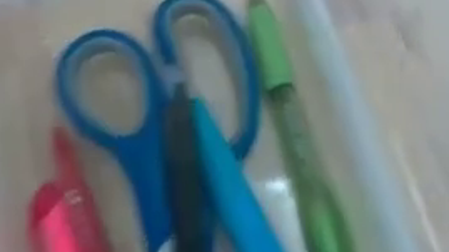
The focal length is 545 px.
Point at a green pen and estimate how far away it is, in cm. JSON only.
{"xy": [301, 141], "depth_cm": 20.0}
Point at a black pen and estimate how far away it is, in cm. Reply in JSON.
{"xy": [184, 225], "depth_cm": 19.0}
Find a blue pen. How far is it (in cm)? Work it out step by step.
Pixel: (234, 225)
Edges: (226, 234), (265, 215)
Span in the image = √((265 - 226)² + (234 - 215)²) = 43 px
True span ≈ 1.5 cm
Depth = focal length · true span / span in the image = 545 · 1.5 / 43 = 19.0 cm
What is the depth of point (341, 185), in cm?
19.8
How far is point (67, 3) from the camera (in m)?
0.231
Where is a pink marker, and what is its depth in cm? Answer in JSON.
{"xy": [67, 231], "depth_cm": 19.6}
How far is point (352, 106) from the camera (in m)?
0.205
